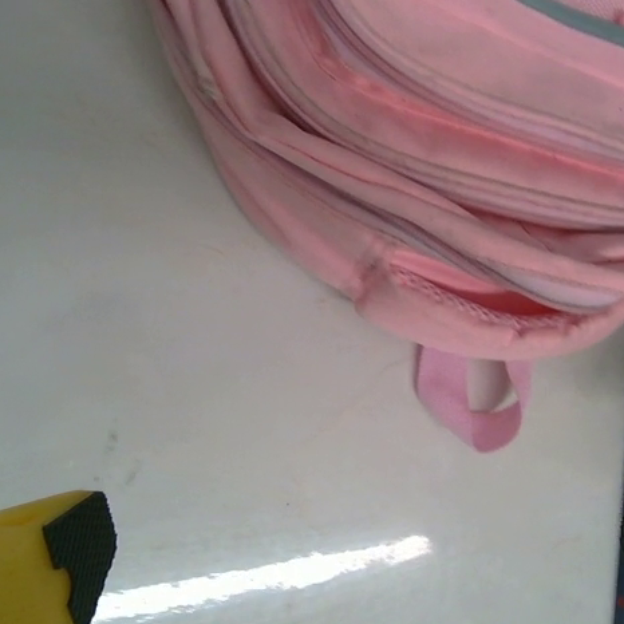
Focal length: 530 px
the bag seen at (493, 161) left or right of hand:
right
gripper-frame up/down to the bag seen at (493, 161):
up by 4.0 cm
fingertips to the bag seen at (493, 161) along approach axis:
13.4 cm
